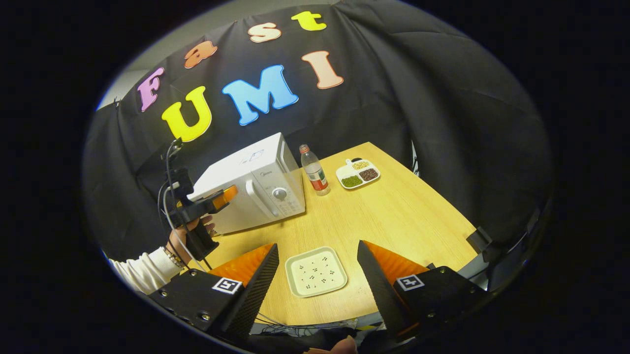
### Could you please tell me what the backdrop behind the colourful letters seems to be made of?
Black fabric

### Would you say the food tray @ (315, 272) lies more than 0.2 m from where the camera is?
Yes.

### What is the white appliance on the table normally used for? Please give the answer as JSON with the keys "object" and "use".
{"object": "microwave oven", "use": "heating or cooking food"}

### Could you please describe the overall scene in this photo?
A fisheye view shows a light wooden table holding a white microwave, a bottle with a red label, a compartmented dish and a pale tray with small dark marks or bits on it. Black gripper jaws with orange inner surfaces reach in from the bottom, and a person's arm with a handheld device is at the left by the microwave. Behind the table, colourful letters spelling "Fast UMI" are attached to a black curtain.

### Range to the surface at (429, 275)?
0.062 m.

